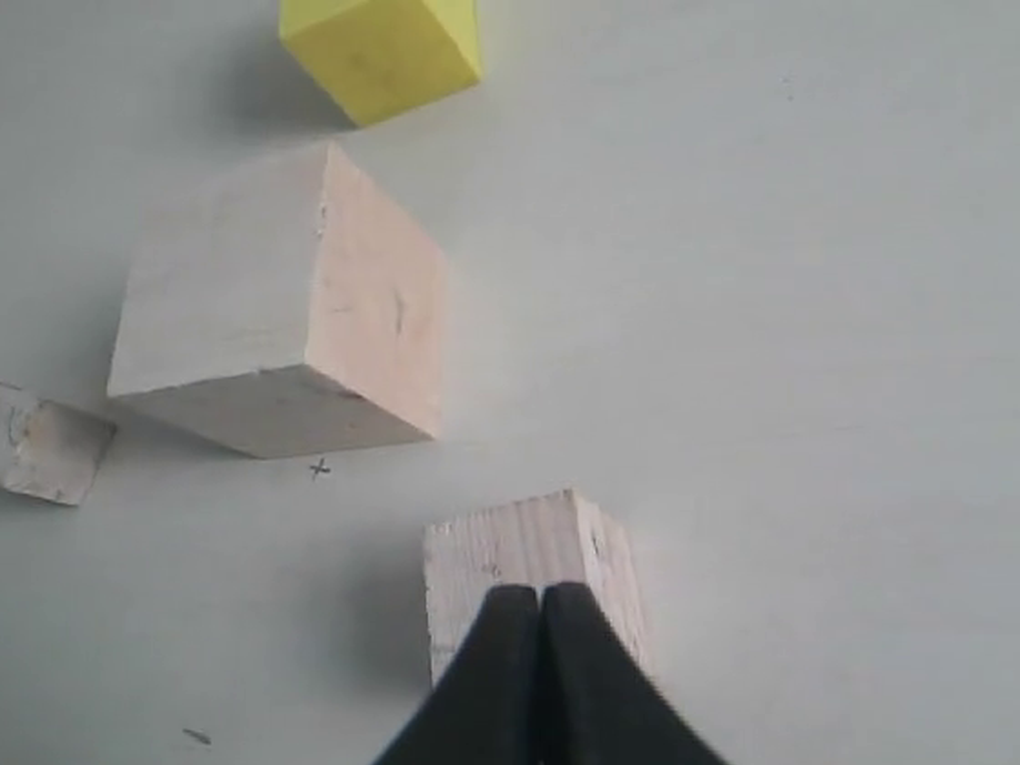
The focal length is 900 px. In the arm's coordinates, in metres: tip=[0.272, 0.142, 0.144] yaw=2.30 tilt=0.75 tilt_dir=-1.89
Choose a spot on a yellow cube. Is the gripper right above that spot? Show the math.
Yellow cube: at (383, 55)
Where the gripper would land: (754, 662)
Gap right in the picture ≈ -0.135 m
Gap up in the picture ≈ 0.235 m
Picture right, in the arm's axes = (cos(yaw), sin(yaw)) = (cos(2.30), sin(2.30)) = (-0.666, 0.746)
Picture up, in the arm's axes = (-sin(yaw), cos(yaw)) = (-0.746, -0.666)
Move = gap right × picture right + gap up × picture up = -0.135 × (-0.666, 0.746) + 0.235 × (-0.746, -0.666) = (-0.085, -0.257) m
Goal = tip + move = (0.272, 0.142) + (-0.085, -0.257) = (0.187, -0.115) m
Distance to move = √((-0.085)² + (-0.257)²) = 0.271 m
Lined up (within 0.02 m)? 0.271 ≥ 0.02, so no
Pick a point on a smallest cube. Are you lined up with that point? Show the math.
Smallest cube: at (35, 447)
Where the gripper would land: (754, 662)
Gap right in the picture ≈ -0.286 m
Gap up in the picture ≈ 0.081 m
Picture right, in the arm's axes = (cos(yaw), sin(yaw)) = (cos(2.30), sin(2.30)) = (-0.666, 0.746)
Picture up, in the arm's axes = (-sin(yaw), cos(yaw)) = (-0.746, -0.666)
Move = gap right × picture right + gap up × picture up = -0.286 × (-0.666, 0.746) + 0.081 × (-0.746, -0.666) = (0.130, -0.267) m
Goal = tip + move = (0.272, 0.142) + (0.130, -0.267) = (0.402, -0.125) m
Distance to move = √(0.130² + (-0.267)²) = 0.297 m
Lined up (within 0.02 m)? 0.297 ≥ 0.02, so no
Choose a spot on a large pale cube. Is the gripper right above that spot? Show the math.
Large pale cube: at (283, 319)
Where the gripper would land: (754, 662)
Gap right in the picture ≈ -0.124 m
Gap up in the picture ≈ 0.097 m
Picture right, in the arm's axes = (cos(yaw), sin(yaw)) = (cos(2.30), sin(2.30)) = (-0.666, 0.746)
Picture up, in the arm's axes = (-sin(yaw), cos(yaw)) = (-0.746, -0.666)
Move = gap right × picture right + gap up × picture up = -0.124 × (-0.666, 0.746) + 0.097 × (-0.746, -0.666) = (0.010, -0.157) m
Goal = tip + move = (0.272, 0.142) + (0.010, -0.157) = (0.282, -0.015) m
Distance to move = √(0.010² + (-0.157)²) = 0.157 m
Lined up (within 0.02 m)? 0.157 ≥ 0.02, so no
